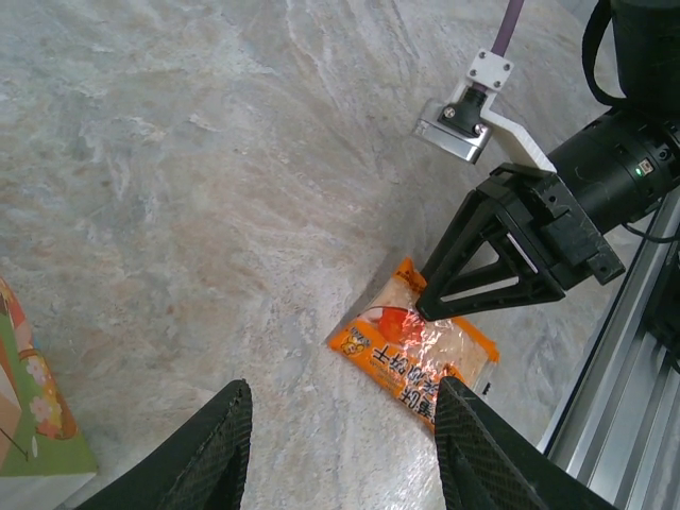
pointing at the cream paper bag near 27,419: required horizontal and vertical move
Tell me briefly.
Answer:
Shift 11.4 cm to the left and 4.7 cm down.
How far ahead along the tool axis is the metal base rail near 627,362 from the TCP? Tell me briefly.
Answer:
17.9 cm forward.
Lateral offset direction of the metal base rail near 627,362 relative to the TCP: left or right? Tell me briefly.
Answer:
For the metal base rail near 627,362, it's right.
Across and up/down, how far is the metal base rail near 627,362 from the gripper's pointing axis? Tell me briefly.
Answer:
You'd move 22.3 cm to the right and 14.8 cm down.
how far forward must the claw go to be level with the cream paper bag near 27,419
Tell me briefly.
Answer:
Still 3.5 cm.
